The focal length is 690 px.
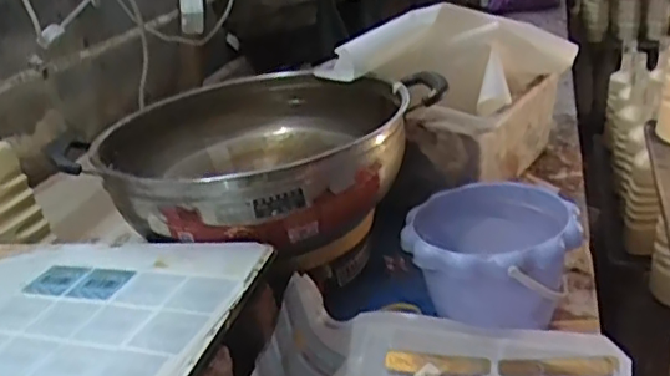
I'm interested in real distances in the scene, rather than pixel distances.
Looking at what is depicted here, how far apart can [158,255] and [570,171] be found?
0.60m

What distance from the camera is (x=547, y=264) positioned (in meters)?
0.58

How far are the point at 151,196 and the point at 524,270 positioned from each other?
0.33m

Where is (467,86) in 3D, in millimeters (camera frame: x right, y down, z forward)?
(170, -130, 887)

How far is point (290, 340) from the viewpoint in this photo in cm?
62.5

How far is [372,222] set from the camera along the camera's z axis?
0.77 metres

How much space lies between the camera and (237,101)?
2.762ft

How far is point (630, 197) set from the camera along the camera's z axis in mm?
1276

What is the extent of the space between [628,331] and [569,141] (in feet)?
1.38

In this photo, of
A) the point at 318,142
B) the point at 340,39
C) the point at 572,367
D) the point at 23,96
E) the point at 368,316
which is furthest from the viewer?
the point at 340,39

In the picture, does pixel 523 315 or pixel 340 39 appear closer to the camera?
pixel 523 315

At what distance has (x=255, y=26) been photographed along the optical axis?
5.243 feet

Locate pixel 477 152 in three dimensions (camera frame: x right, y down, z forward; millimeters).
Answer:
(167, -42, 812)

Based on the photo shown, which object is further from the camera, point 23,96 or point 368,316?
point 23,96

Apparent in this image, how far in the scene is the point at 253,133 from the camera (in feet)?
2.69

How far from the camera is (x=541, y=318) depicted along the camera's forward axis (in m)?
0.61

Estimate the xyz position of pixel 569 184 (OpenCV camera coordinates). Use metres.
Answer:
(0.317, -0.004, 0.937)

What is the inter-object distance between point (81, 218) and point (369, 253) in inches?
16.99

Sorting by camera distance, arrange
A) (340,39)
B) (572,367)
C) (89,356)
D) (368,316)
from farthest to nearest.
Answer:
(340,39)
(368,316)
(572,367)
(89,356)

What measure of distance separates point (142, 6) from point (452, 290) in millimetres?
1228

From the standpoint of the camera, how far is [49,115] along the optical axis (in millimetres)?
1276

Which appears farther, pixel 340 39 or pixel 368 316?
pixel 340 39

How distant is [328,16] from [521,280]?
3.073ft
